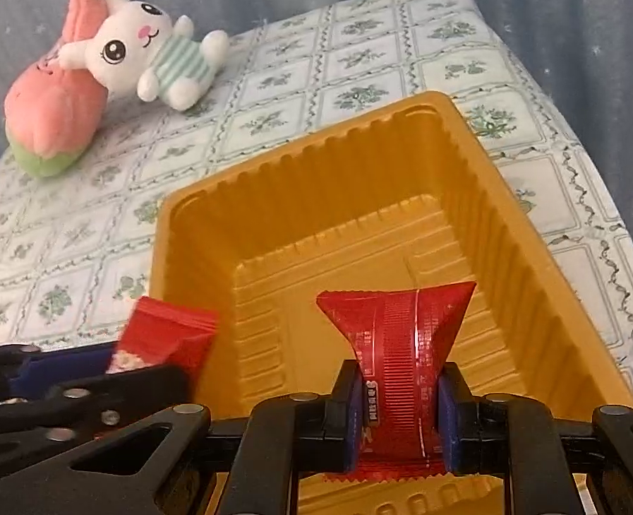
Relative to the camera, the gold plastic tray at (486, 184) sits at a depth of 0.27 m.
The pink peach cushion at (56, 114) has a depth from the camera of 0.54 m.
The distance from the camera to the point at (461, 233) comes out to 0.32 m.
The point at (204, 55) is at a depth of 0.59 m.
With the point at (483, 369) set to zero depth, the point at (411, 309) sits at -0.13 m.
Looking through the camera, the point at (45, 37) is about 0.94 m away.
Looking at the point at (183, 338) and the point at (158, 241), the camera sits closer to the point at (183, 338).
